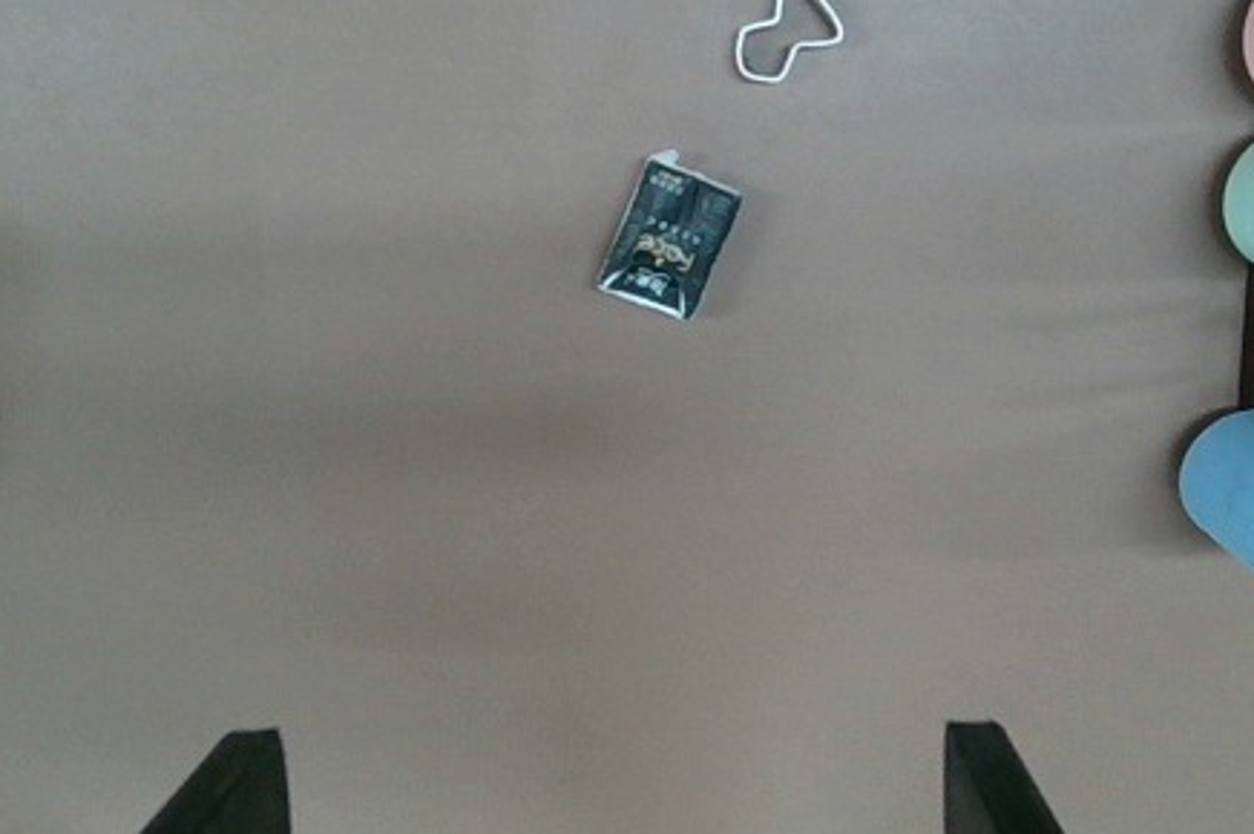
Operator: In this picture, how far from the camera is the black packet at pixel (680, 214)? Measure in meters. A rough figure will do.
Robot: 0.59 meters.
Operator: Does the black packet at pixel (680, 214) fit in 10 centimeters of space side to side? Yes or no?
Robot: yes
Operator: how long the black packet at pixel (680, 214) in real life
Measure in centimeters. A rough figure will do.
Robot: Roughly 8 centimeters.
